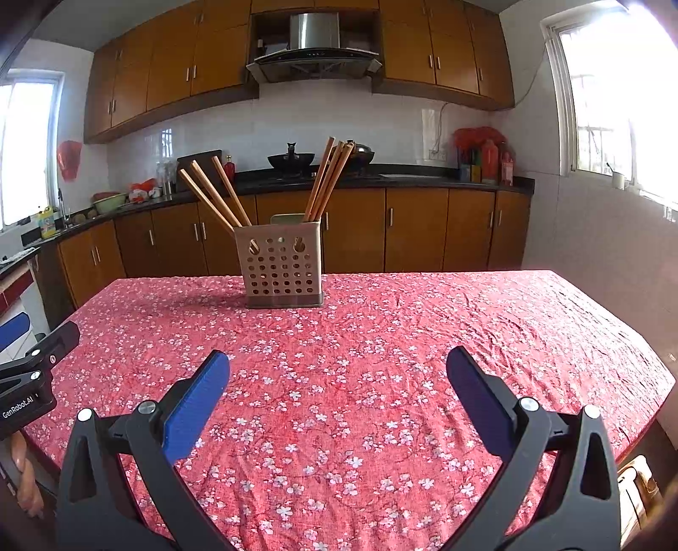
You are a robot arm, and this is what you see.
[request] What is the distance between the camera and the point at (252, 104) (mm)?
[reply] 1645 millimetres from the camera.
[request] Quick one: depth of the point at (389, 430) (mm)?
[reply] Its depth is about 212 millimetres.
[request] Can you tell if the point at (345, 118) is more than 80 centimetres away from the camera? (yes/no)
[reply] Yes.
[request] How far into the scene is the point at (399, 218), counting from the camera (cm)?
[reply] The camera is 152.2 centimetres from the point at (399, 218).
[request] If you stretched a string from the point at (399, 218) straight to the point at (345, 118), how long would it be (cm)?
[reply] approx 94.4 centimetres
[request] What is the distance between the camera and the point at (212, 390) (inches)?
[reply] The camera is 3.6 inches from the point at (212, 390).
